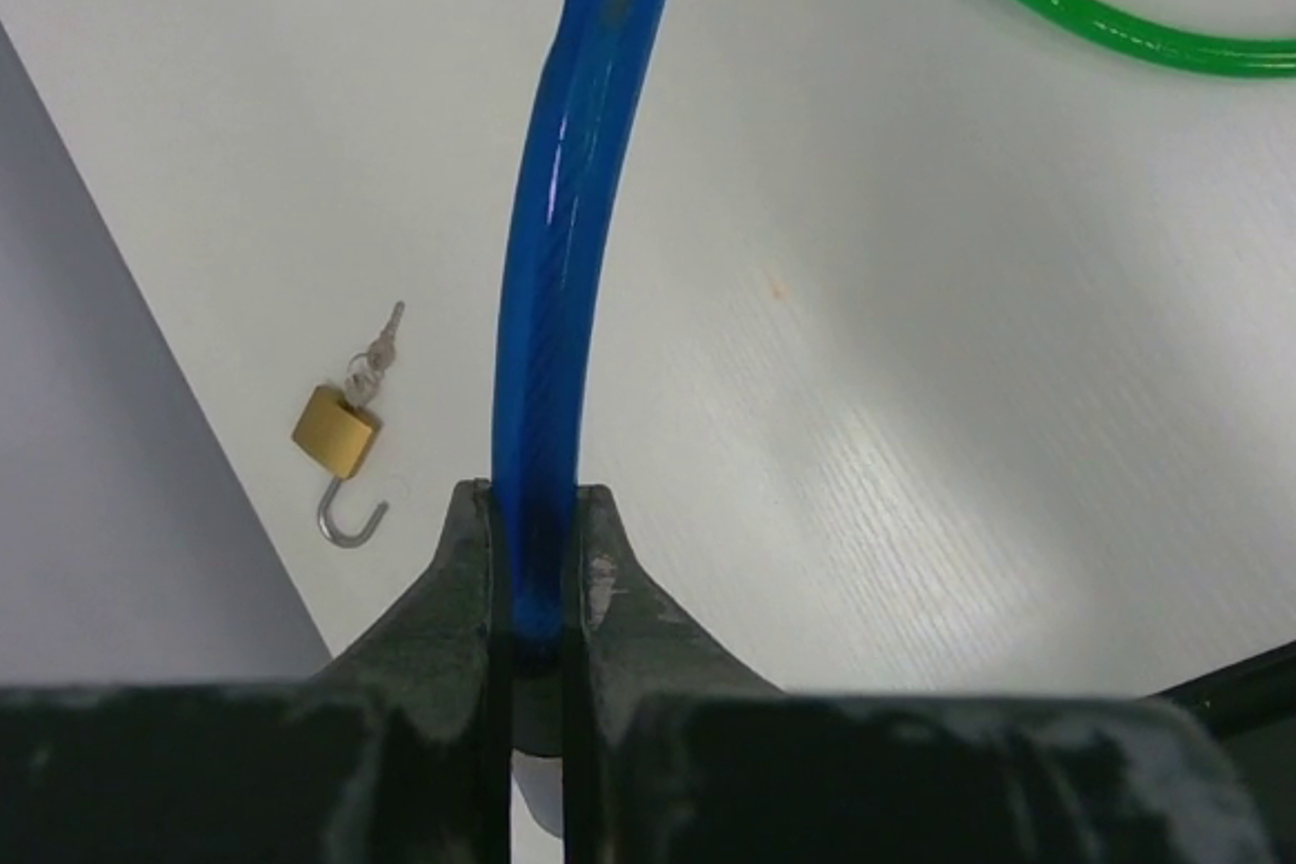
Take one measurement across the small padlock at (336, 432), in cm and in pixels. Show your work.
Real size ≈ 3.8 cm
Opposite edges: (305, 409), (365, 454)
Size in the image = √((365 − 305)² + (454 − 409)²) = 75 px
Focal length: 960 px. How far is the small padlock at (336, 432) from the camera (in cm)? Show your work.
Depth = focal length × real size ÷ size in the image = 960 × 3.8 ÷ 75 = 48.6 cm
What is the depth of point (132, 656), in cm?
43.5
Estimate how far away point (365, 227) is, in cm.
45.5
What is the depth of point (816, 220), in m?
0.382
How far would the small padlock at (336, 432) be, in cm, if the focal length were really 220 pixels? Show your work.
Depth = focal length × real size ÷ size in the image = 220 × 3.8 ÷ 75 = 11.1 cm
